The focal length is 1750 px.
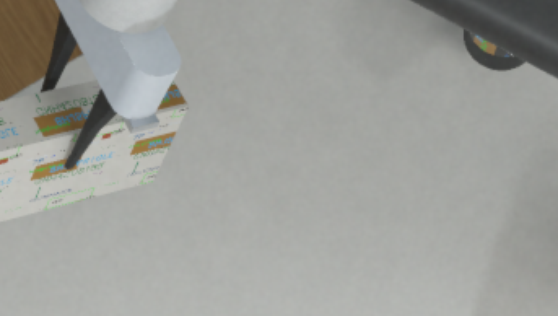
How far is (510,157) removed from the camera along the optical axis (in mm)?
1377

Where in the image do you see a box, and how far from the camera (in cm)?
(30, 158), 115.3 cm

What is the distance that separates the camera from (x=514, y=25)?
834 mm

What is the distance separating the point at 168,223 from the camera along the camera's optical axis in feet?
4.520

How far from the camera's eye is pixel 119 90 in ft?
3.479

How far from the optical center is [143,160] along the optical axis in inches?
48.68

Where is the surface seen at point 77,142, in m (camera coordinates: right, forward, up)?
(-0.133, 1.149, 0.010)

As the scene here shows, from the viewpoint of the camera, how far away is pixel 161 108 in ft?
3.923

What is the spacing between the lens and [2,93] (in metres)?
2.039

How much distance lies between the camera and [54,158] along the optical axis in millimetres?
1169
